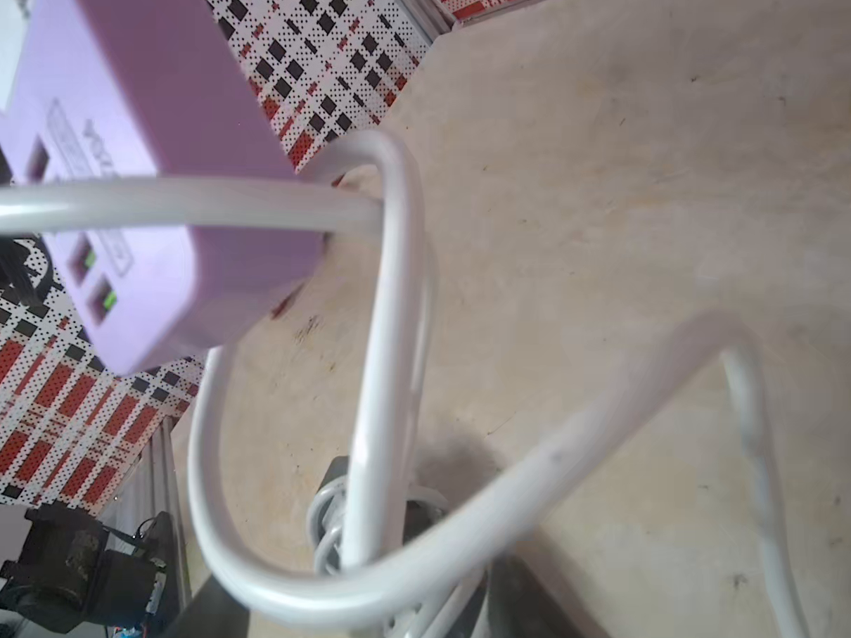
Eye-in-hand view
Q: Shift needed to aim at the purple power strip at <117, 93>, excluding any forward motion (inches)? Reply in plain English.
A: Adjust 1.6in left and 3.4in up.
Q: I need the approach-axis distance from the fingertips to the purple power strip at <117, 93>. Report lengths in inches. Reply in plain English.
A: Close to 0.9in.
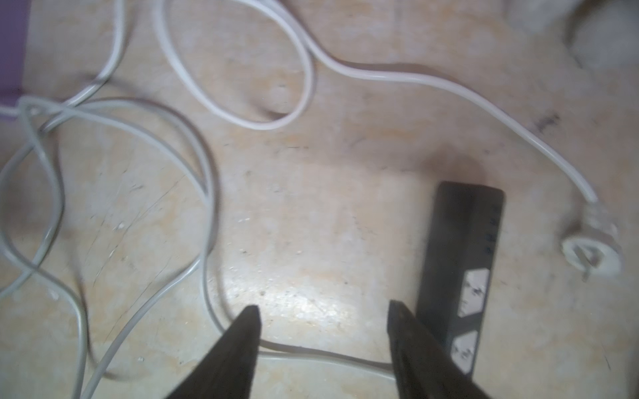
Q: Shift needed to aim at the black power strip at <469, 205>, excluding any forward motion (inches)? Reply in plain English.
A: Adjust 4.5in right and 0.1in up.
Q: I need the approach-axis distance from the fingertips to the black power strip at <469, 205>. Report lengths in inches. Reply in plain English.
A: Close to 3.7in.
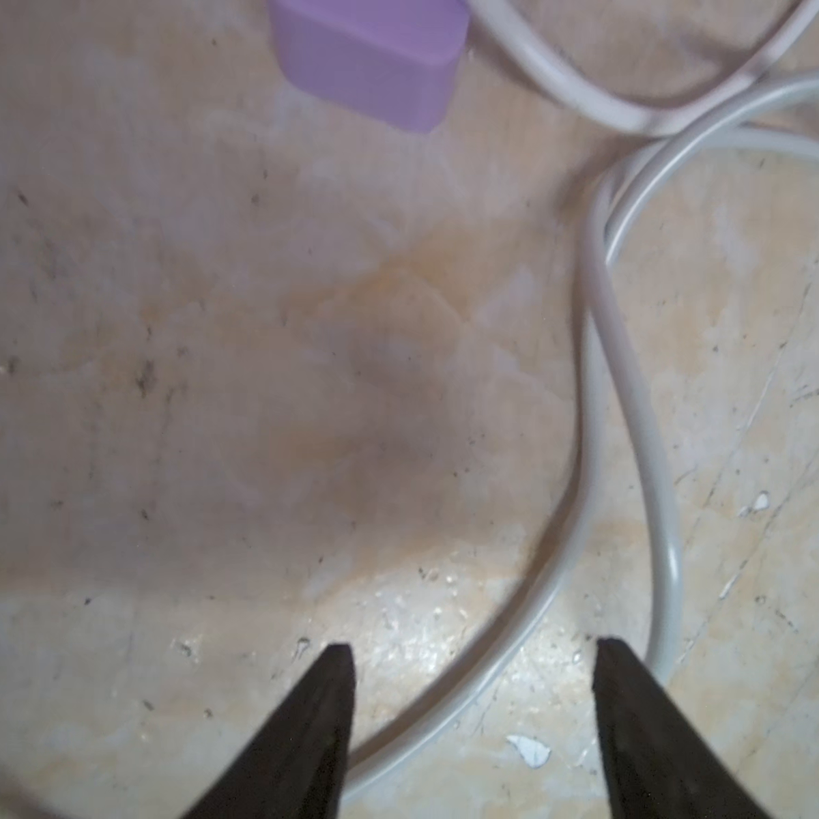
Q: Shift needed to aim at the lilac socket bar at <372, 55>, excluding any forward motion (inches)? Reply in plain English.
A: Adjust 1.0in left and 4.3in up.
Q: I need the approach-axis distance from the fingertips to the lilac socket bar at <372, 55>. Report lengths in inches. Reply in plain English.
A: Close to 3.0in.
